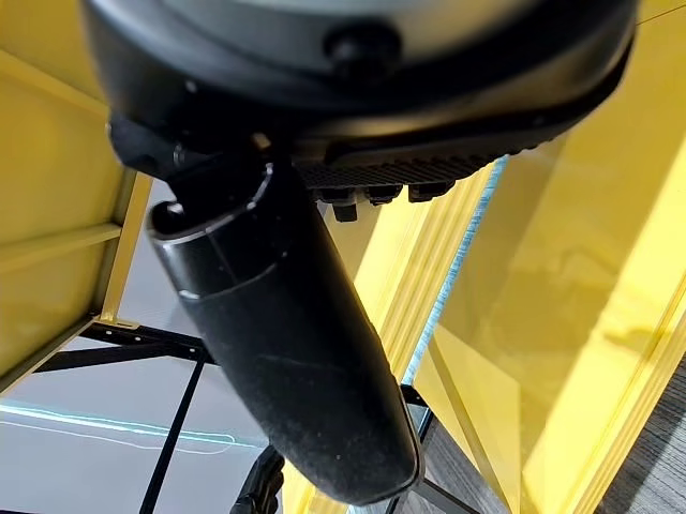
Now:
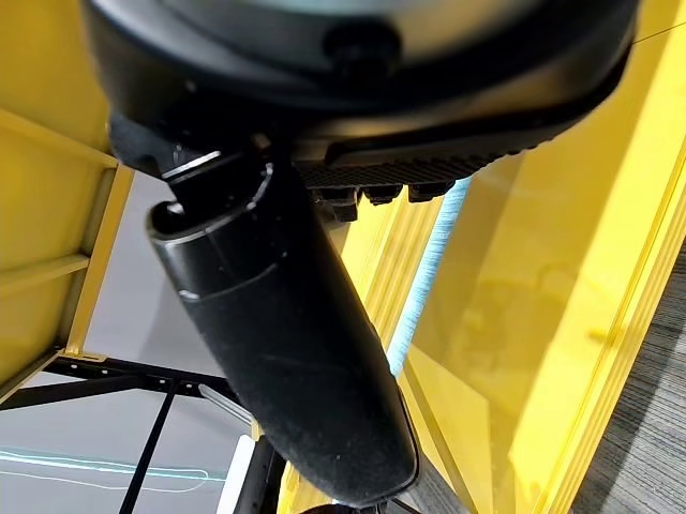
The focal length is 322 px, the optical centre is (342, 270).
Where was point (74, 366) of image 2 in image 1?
[109, 332]
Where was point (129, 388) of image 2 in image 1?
[161, 355]
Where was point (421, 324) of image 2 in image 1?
[450, 306]
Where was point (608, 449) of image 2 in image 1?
[646, 439]
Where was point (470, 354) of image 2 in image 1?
[501, 336]
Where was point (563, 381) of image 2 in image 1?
[605, 367]
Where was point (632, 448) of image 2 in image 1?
[673, 439]
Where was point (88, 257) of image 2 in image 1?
[120, 226]
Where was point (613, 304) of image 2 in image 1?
[669, 287]
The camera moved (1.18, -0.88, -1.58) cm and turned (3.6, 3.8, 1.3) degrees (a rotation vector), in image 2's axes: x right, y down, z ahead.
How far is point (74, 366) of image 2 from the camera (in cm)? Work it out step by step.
In image 1: (109, 332)
Lens distortion: small
Without the rotation = (109, 332) rotated by (-3.6, -3.8, -1.3) degrees = (73, 363)
Disparity in y = 363 - 366 = -3 px, too small to triangulate
Estimated depth ~ 64.4 cm
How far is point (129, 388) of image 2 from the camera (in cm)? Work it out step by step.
In image 1: (161, 355)
Lens distortion: small
Without the rotation = (161, 355) rotated by (-3.6, -3.8, -1.3) degrees = (130, 386)
Disparity in y = 386 - 388 = -2 px, too small to triangulate
Estimated depth ~ 67.1 cm
